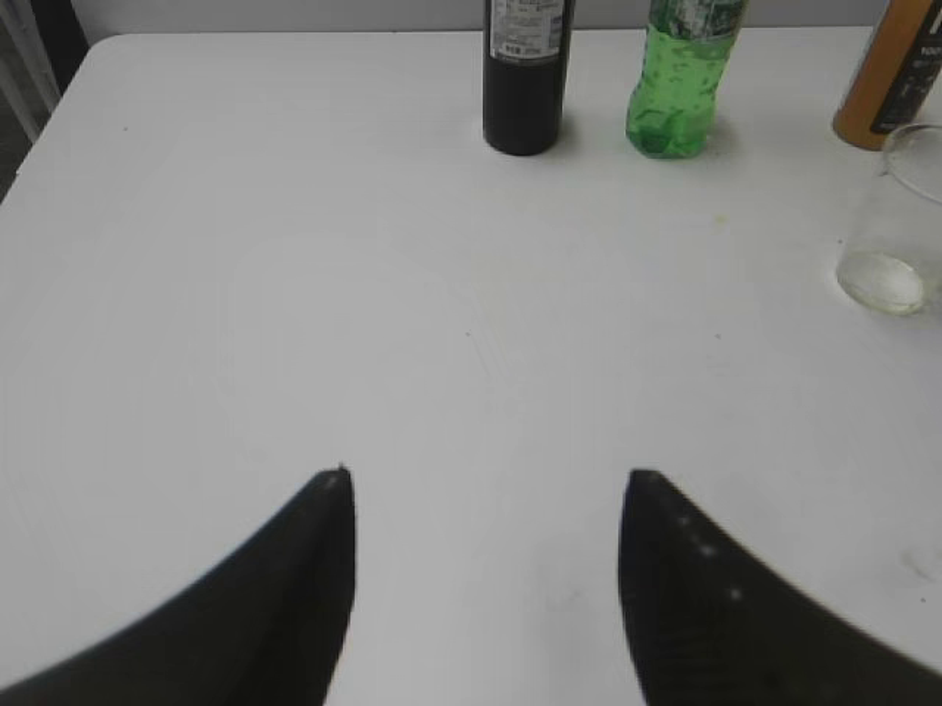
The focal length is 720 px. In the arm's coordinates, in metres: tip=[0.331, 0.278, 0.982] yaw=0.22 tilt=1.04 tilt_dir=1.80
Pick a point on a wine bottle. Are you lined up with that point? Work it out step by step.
Wine bottle: at (527, 33)
Spot straight below the gripper: below the image
Gap right in the image ~ 0.029 m
Gap up in the image ~ 0.386 m
Image right, in the arm's axes = (cos(yaw), sin(yaw)) = (cos(0.22), sin(0.22)) = (0.976, 0.218)
Image up, in the arm's axes = (-sin(yaw), cos(yaw)) = (-0.218, 0.976)
Move = gap right * image right + gap up * image up = 0.029 * (0.976, 0.218) + 0.386 * (-0.218, 0.976) = (-0.056, 0.383) m
Target = tip + move = (0.331, 0.278) + (-0.056, 0.383) = (0.275, 0.661) m
Distance to move = sqrt((-0.056)**2 + 0.383**2) = 0.387 m
Lined up (within 0.02 m)? 0.387 >= 0.02, so no
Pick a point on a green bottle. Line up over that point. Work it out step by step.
Green bottle: at (692, 33)
Spot straight below the gripper: below the image
Gap right in the image ~ 0.133 m
Gap up in the image ~ 0.385 m
Image right, in the arm's axes = (cos(yaw), sin(yaw)) = (cos(0.22), sin(0.22)) = (0.976, 0.218)
Image up, in the arm's axes = (-sin(yaw), cos(yaw)) = (-0.218, 0.976)
Move = gap right * image right + gap up * image up = 0.133 * (0.976, 0.218) + 0.385 * (-0.218, 0.976) = (0.046, 0.405) m
Target = tip + move = (0.331, 0.278) + (0.046, 0.405) = (0.377, 0.683) m
Distance to move = sqrt(0.046**2 + 0.405**2) = 0.408 m
Lined up before the move (within 0.02 m)? 0.408 >= 0.02, so no
